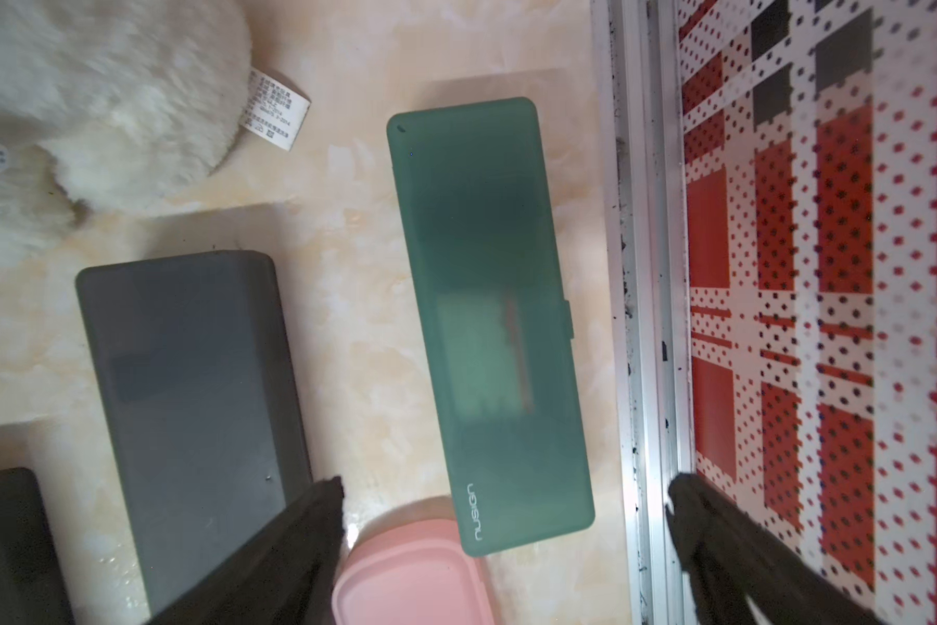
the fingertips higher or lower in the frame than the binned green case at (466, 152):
lower
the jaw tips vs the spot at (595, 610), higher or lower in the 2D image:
higher
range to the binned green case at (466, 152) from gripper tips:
13.7 cm
